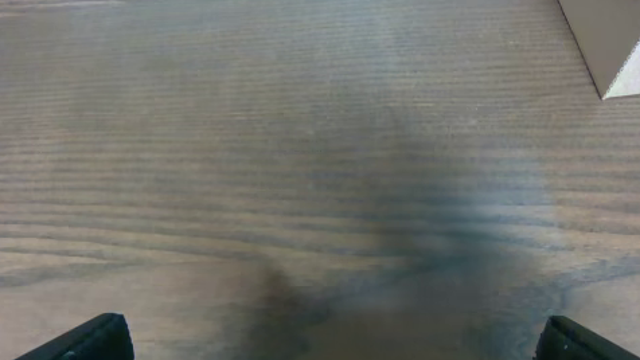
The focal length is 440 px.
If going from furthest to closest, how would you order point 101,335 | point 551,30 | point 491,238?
point 551,30, point 491,238, point 101,335

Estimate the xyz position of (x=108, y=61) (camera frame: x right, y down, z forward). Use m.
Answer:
(-0.129, -0.072, 0.268)

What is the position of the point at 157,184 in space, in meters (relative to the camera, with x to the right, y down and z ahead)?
(-0.080, 0.002, 0.219)

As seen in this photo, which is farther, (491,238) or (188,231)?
(188,231)

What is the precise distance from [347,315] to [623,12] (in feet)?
0.553

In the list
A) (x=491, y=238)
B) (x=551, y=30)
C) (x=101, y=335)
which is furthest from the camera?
(x=551, y=30)

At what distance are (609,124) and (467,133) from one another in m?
0.063

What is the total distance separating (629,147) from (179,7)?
26.3cm

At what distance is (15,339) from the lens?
0.192 meters

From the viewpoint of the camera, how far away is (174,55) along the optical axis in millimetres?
261

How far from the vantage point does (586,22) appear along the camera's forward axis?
208 millimetres

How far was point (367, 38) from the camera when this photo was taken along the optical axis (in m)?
0.242

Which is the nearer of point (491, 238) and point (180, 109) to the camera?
point (491, 238)

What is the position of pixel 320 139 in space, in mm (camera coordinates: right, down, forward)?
(0, -20, 215)

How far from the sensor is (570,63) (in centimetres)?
21.2

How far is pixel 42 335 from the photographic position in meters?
0.191

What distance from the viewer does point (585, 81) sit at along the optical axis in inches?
8.13

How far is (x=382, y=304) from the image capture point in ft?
0.566

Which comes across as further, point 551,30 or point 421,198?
point 551,30

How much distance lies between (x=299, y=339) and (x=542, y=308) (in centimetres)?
9.4

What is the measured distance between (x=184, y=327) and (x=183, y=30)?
179 millimetres

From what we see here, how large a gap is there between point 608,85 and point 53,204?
27.4 cm

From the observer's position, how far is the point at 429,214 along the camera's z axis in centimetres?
18.7
